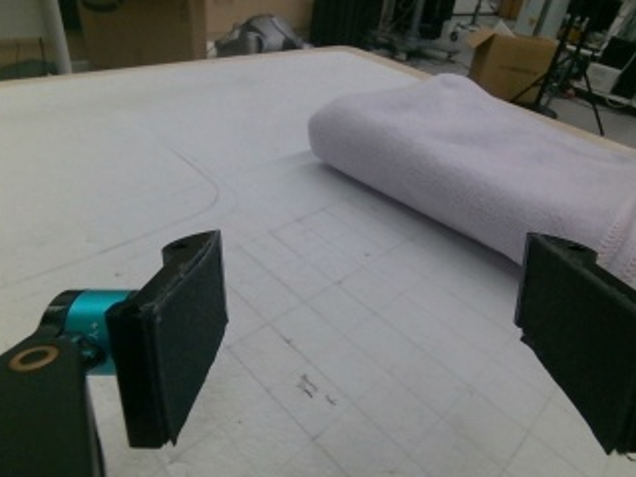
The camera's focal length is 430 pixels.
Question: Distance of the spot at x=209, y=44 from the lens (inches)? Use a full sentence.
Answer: The range from the camera to the spot at x=209, y=44 is 95.3 in.

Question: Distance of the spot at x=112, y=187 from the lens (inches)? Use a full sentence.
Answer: The range from the camera to the spot at x=112, y=187 is 9.4 in.

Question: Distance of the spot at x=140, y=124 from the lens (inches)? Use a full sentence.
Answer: The range from the camera to the spot at x=140, y=124 is 12.2 in.

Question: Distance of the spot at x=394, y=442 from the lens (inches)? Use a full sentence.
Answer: The range from the camera to the spot at x=394, y=442 is 5.5 in.

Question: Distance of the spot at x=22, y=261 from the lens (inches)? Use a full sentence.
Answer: The range from the camera to the spot at x=22, y=261 is 7.4 in.

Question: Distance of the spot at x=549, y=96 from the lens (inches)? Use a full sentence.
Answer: The range from the camera to the spot at x=549, y=96 is 99.9 in.

